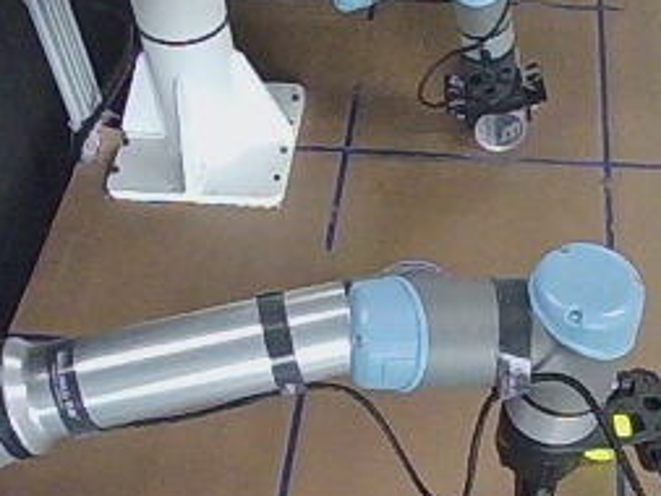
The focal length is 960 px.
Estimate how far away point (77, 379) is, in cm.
72.7
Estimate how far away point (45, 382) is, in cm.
72.3
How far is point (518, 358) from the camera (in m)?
0.633
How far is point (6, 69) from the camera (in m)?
1.388
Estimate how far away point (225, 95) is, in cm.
136.7
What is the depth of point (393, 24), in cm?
166.0
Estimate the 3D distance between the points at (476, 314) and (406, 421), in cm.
57.6
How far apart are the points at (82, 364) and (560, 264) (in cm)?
36.8
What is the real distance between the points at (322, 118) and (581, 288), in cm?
101.4
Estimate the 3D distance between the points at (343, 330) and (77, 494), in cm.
55.4
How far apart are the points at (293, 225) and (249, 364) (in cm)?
68.6
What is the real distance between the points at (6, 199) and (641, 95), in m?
1.000
